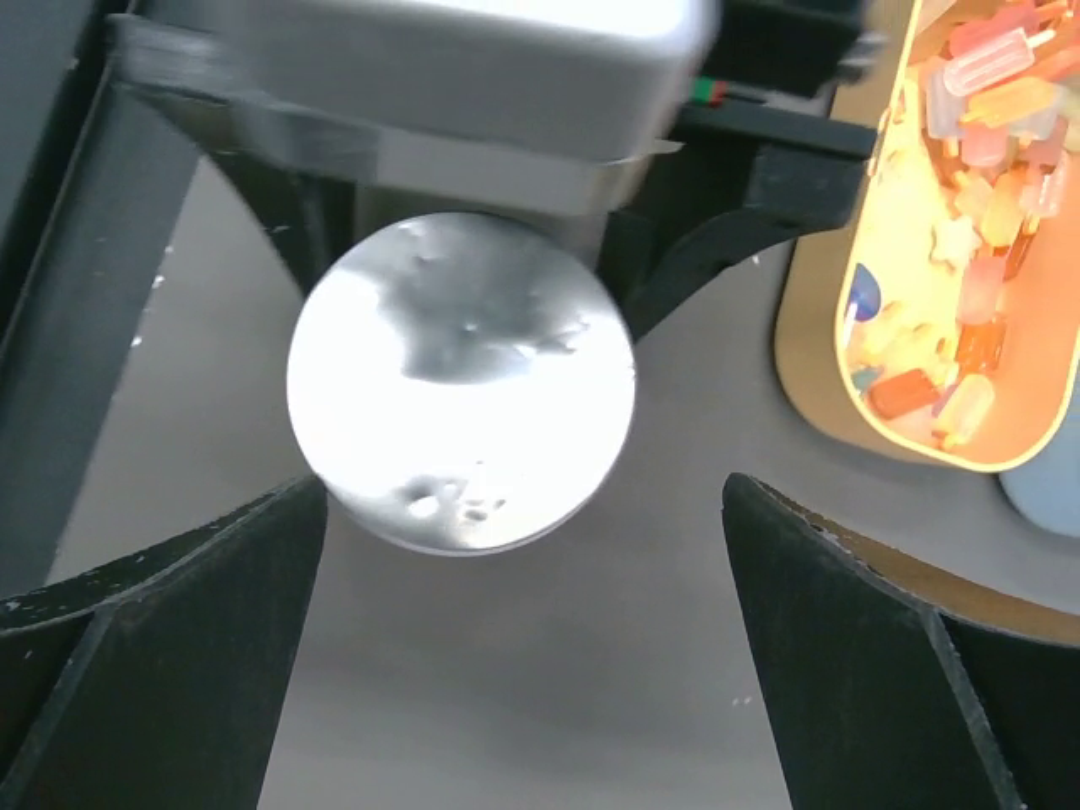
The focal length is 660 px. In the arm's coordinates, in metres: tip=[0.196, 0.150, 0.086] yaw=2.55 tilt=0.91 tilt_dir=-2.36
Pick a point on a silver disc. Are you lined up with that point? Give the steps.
Silver disc: pixel (463, 383)
Where the gripper would land if lowered straight down: (518, 497)
Gap right in the image ≈ -0.013 m
Gap up in the image ≈ 0.026 m
Image right, in the arm's axes = (cos(yaw), sin(yaw)) = (cos(2.55), sin(2.55)) = (-0.830, 0.558)
Image up, in the arm's axes = (-sin(yaw), cos(yaw)) = (-0.558, -0.830)
Move = gap right * image right + gap up * image up = -0.013 * (-0.830, 0.558) + 0.026 * (-0.558, -0.830) = (-0.004, -0.029) m
Goal = tip + move = (0.196, 0.150) + (-0.004, -0.029) = (0.192, 0.121) m
Length of the move = sqrt((-0.004)^2 + (-0.029)^2) = 0.029 m
Lined up (within 0.02 m)? 0.029 >= 0.02, so no
